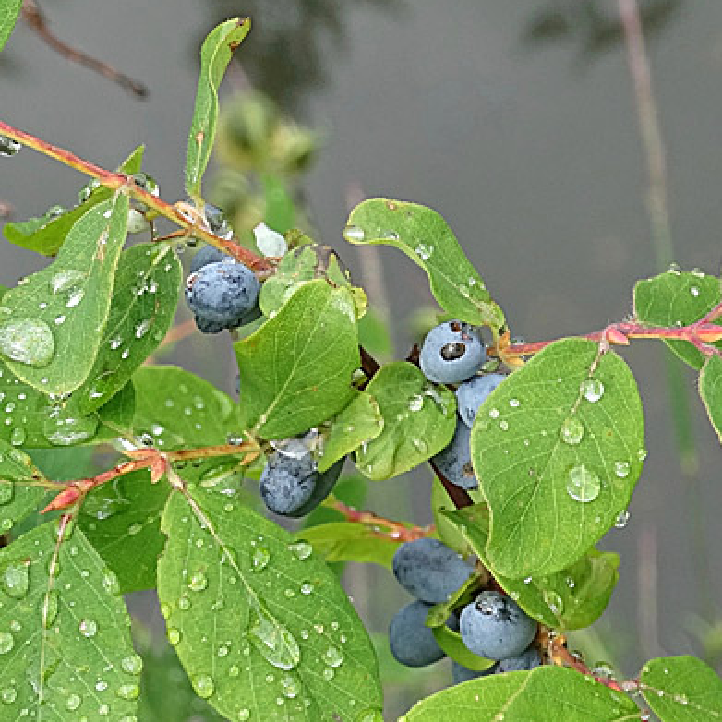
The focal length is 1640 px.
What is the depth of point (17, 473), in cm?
16.1
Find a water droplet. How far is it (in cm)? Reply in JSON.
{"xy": [276, 643], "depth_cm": 15.1}
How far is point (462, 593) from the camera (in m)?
0.169
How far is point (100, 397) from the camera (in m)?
0.159
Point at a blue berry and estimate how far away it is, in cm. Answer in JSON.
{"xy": [294, 481], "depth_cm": 16.4}
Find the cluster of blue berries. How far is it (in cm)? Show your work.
Pixel: (473, 388)
Opposite edges: (455, 320), (462, 488)
Span in pixels = √((462 − 455)² + (488 − 320)²) = 168 px
Physical span ≈ 1.6 cm
Depth = focal length × physical span / span in pixels = 1640 × 1.6 / 168 = 15.6 cm
